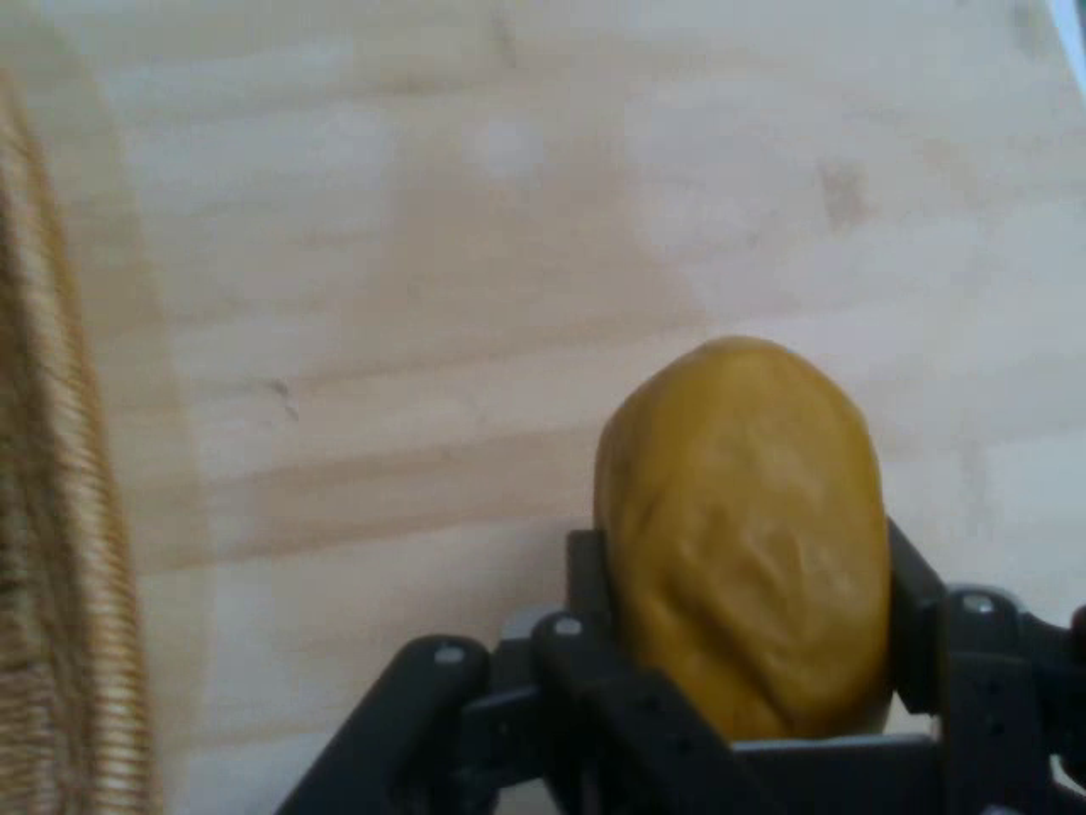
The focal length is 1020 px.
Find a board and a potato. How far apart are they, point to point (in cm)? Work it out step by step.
Board: at (509, 255), depth ≈ 31.2 cm
Potato: at (747, 533), depth ≈ 15.2 cm
Offset across the image ≈ 7.6 cm
Depth offset = 31.2 - 15.2 = 16.0 cm
Straight-line distance = √(offset across the image² + depth offset²) = √(7.6² + 16.0²) = 17.7 cm
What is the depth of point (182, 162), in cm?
32.3
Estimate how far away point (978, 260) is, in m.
0.31
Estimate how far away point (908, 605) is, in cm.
15.2
